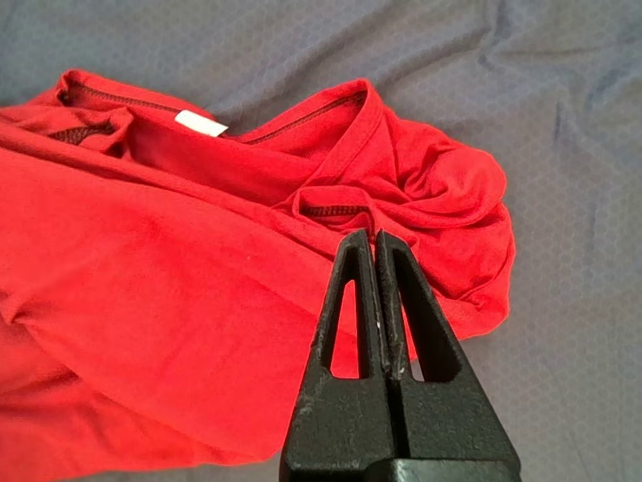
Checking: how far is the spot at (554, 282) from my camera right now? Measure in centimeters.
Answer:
28.9 centimetres
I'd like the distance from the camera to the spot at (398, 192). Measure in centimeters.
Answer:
25.3 centimetres
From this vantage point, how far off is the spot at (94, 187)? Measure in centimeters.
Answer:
22.4 centimetres
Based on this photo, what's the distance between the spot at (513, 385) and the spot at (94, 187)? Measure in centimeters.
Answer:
28.8 centimetres
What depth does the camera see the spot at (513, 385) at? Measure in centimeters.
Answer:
29.1 centimetres
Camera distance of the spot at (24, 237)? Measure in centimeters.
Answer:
23.2 centimetres
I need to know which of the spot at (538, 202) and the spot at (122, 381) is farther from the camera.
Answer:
The spot at (538, 202)
